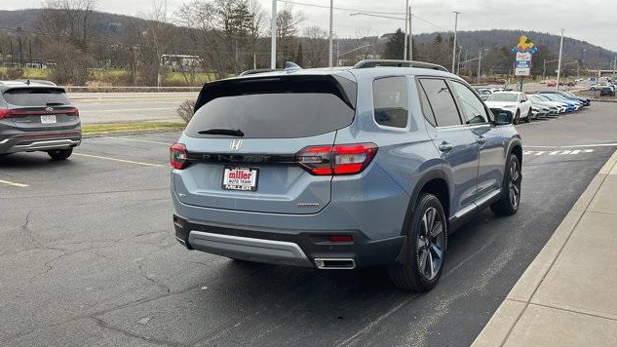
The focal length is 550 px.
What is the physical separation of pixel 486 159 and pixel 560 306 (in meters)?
2.10

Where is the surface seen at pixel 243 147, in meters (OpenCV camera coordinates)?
(-0.46, -0.18, 3.83)

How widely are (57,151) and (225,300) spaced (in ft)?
29.1

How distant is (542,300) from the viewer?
4045 mm

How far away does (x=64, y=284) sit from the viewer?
15.0 feet

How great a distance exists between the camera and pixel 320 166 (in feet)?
11.8

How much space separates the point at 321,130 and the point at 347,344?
1.41m

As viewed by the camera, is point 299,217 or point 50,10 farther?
point 50,10

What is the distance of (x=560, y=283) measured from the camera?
4382 mm

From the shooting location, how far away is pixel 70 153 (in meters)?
11.8

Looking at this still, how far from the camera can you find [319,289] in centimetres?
451

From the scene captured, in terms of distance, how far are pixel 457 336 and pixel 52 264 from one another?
12.0 ft

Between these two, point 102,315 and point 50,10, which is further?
point 50,10

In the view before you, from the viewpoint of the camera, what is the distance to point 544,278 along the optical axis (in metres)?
4.49

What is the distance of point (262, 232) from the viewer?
3.75m

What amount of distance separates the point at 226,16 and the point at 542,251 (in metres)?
66.9

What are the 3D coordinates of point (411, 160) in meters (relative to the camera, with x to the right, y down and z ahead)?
(0.77, -0.10, 4.06)

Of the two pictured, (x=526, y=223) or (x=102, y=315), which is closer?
(x=102, y=315)

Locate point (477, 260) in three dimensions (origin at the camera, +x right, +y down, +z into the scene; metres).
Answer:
(1.59, 0.82, 5.17)

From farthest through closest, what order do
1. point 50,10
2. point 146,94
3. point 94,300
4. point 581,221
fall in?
point 50,10, point 146,94, point 581,221, point 94,300

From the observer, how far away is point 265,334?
367 centimetres

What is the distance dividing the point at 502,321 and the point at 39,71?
221 feet

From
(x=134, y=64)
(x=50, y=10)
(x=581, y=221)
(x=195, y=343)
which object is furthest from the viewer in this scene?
(x=50, y=10)
